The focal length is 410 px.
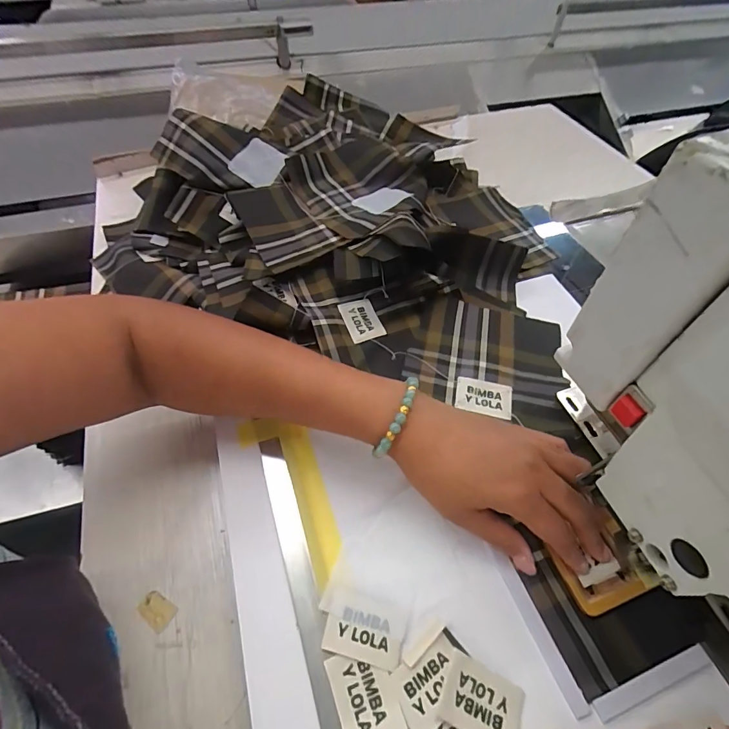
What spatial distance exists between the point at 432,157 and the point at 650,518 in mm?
445

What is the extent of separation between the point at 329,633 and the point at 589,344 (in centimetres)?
23.3

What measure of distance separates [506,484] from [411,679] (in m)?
0.13

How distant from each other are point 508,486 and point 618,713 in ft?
0.47

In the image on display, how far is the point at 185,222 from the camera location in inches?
18.90

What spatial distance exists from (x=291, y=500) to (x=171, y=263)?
311mm

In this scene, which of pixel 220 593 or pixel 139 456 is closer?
pixel 220 593

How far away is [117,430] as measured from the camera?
367 millimetres

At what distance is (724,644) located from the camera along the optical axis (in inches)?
10.35

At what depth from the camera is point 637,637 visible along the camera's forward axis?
0.27 metres

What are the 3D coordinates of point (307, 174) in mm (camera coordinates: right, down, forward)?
(-68, -227, 495)

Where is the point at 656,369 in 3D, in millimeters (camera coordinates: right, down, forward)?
(134, 3, 191)

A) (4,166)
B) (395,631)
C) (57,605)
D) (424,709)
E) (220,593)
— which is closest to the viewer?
(57,605)

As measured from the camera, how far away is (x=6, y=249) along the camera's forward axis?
2.359ft

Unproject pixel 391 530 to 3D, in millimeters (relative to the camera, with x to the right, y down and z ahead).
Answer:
(20, 121, 303)

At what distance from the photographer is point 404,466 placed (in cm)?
28.3

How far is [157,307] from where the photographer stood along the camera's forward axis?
31.0 cm

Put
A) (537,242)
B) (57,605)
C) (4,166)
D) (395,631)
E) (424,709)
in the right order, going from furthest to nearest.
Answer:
(4,166) > (537,242) > (395,631) > (424,709) > (57,605)

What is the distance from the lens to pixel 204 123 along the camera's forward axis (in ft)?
1.61

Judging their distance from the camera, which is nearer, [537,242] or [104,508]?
[104,508]

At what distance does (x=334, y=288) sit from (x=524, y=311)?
201mm

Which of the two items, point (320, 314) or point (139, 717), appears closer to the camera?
point (139, 717)

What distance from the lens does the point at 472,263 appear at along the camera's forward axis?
44.8cm
